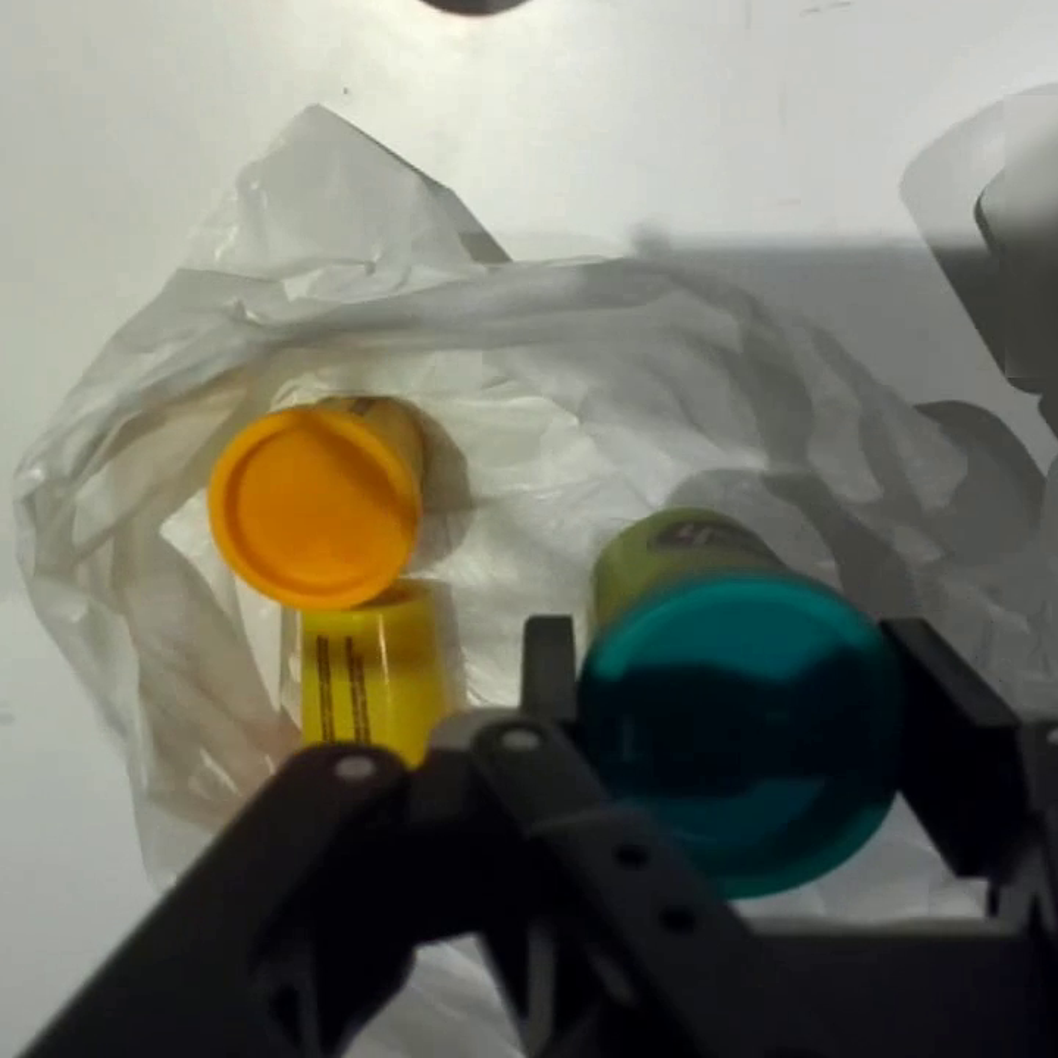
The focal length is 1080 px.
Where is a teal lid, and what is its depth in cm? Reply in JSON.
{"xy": [741, 673], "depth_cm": 15.9}
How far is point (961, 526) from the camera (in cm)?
26.5
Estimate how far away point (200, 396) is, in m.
0.253
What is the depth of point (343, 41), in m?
0.272
